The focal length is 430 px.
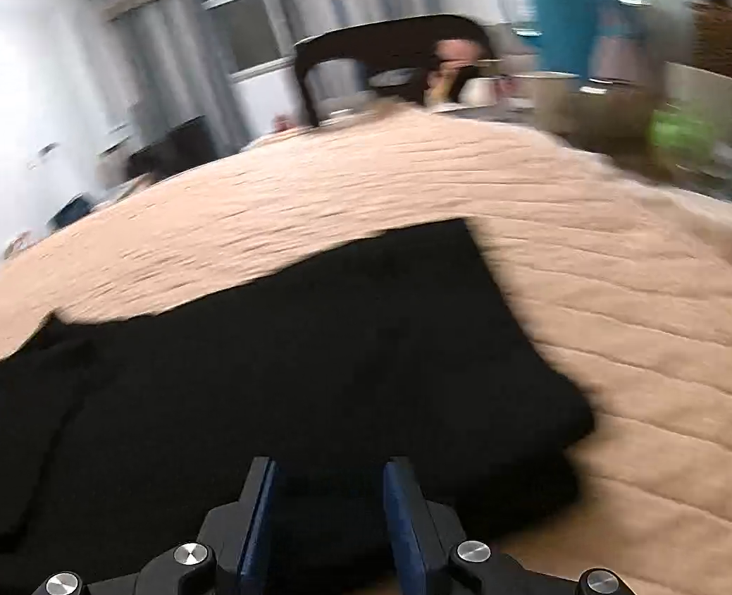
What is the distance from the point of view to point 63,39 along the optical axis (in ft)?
8.118

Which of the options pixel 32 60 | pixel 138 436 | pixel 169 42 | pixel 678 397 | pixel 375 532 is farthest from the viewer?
pixel 169 42

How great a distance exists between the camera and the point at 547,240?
9.82 inches

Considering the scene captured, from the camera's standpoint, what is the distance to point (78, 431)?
179mm

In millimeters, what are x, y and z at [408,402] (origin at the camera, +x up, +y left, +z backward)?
(-37, -15, -152)

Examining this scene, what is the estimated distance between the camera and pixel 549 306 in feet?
0.650

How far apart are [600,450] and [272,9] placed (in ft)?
15.021

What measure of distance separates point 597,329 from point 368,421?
0.112 metres

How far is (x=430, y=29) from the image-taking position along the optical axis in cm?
69.9

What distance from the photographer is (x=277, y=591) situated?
102 mm

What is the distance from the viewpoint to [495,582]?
0.204ft

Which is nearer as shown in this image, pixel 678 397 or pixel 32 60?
pixel 678 397

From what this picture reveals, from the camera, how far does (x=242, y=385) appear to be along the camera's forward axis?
0.588 feet

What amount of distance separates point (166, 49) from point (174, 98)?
1.766 ft

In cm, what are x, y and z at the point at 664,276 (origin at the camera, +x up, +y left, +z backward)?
(1.8, -16.0, -19.4)

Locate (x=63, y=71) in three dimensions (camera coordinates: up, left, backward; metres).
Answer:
(1.899, 2.260, -2.458)

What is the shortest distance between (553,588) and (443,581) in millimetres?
23

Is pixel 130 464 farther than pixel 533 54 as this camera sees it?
No

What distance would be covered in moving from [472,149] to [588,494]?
0.360 metres

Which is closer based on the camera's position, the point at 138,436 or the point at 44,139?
the point at 138,436

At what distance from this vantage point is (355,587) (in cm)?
10.5

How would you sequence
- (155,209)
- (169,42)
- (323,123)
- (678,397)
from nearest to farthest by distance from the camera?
(678,397), (155,209), (323,123), (169,42)

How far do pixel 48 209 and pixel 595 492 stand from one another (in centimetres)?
292.3
